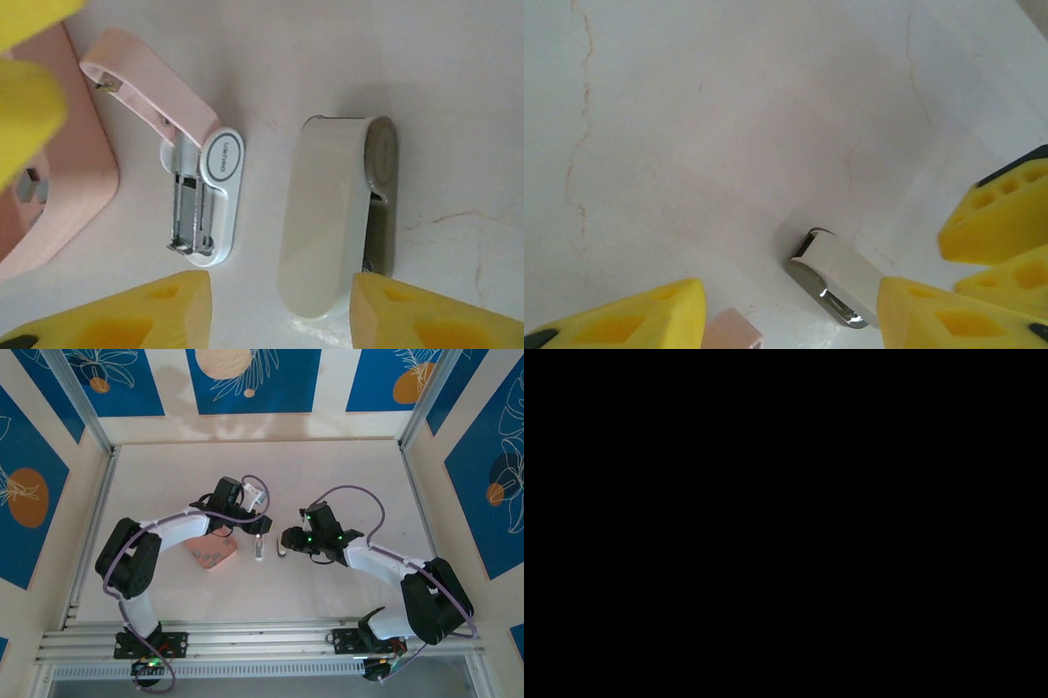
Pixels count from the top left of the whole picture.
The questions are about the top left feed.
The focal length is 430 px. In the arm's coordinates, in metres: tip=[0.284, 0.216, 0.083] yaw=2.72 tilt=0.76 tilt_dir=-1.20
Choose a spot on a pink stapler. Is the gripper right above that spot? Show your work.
Pink stapler: at (177, 144)
Spot straight below the gripper: (351, 258)
Offset right in the picture ≈ -0.086 m
Offset up in the picture ≈ 0.034 m
Picture right, in the arm's axes = (cos(yaw), sin(yaw)) = (cos(2.72), sin(2.72)) = (-0.912, 0.409)
Picture up, in the arm's axes = (-sin(yaw), cos(yaw)) = (-0.409, -0.912)
Move = offset right · picture right + offset up · picture up = -0.086 · (-0.912, 0.409) + 0.034 · (-0.409, -0.912) = (0.065, -0.066) m
Goal = tip + move = (0.284, 0.216) + (0.065, -0.066) = (0.349, 0.150) m
Distance to move = √(0.065² + (-0.066)²) = 0.093 m
Lined up (within 0.02 m)? 0.093 ≥ 0.02, so no
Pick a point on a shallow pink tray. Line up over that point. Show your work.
Shallow pink tray: at (82, 150)
Spot straight below the gripper: (351, 258)
Offset right in the picture ≈ -0.158 m
Offset up in the picture ≈ 0.031 m
Picture right, in the arm's axes = (cos(yaw), sin(yaw)) = (cos(2.72), sin(2.72)) = (-0.912, 0.409)
Picture up, in the arm's axes = (-sin(yaw), cos(yaw)) = (-0.409, -0.912)
Move = offset right · picture right + offset up · picture up = -0.158 · (-0.912, 0.409) + 0.031 · (-0.409, -0.912) = (0.131, -0.093) m
Goal = tip + move = (0.284, 0.216) + (0.131, -0.093) = (0.415, 0.123) m
Distance to move = √(0.131² + (-0.093)²) = 0.161 m
Lined up before moving (within 0.02 m)? 0.161 ≥ 0.02, so no
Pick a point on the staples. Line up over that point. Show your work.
Staples: at (32, 187)
Spot straight below the gripper: (351, 258)
Offset right in the picture ≈ -0.242 m
Offset up in the picture ≈ 0.005 m
Picture right, in the arm's axes = (cos(yaw), sin(yaw)) = (cos(2.72), sin(2.72)) = (-0.912, 0.409)
Picture up, in the arm's axes = (-sin(yaw), cos(yaw)) = (-0.409, -0.912)
Move = offset right · picture right + offset up · picture up = -0.242 · (-0.912, 0.409) + 0.005 · (-0.409, -0.912) = (0.219, -0.104) m
Goal = tip + move = (0.284, 0.216) + (0.219, -0.104) = (0.503, 0.112) m
Distance to move = √(0.219² + (-0.104)²) = 0.242 m
Lined up before moving (within 0.02 m)? 0.242 ≥ 0.02, so no
